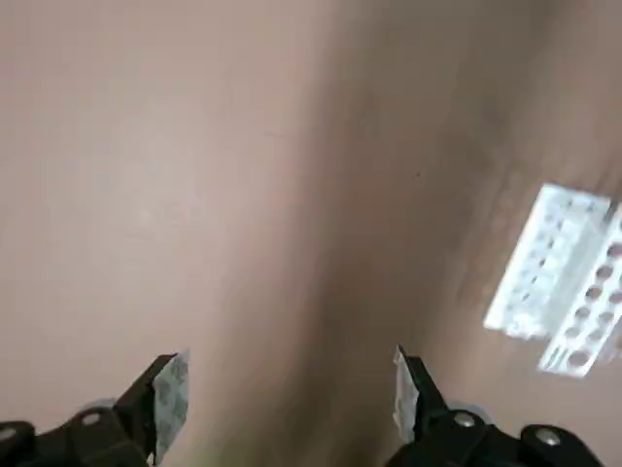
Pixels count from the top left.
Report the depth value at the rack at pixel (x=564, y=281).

48.8 cm

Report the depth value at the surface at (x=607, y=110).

46.6 cm

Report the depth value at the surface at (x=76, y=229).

45.5 cm

